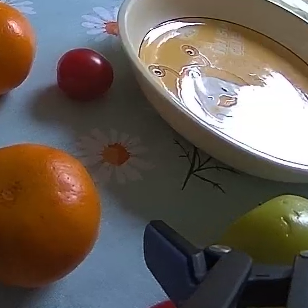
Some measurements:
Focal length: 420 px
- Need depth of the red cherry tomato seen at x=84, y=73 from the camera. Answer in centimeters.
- Close to 23.5 centimeters.
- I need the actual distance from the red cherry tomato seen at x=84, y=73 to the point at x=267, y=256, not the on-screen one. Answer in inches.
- Around 5.6 inches.
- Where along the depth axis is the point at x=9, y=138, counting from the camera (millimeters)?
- Somewhere near 213 millimeters.
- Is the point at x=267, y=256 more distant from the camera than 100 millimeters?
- Yes.
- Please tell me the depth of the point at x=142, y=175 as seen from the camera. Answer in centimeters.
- It's 22.3 centimeters away.
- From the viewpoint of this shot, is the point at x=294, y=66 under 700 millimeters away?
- Yes.
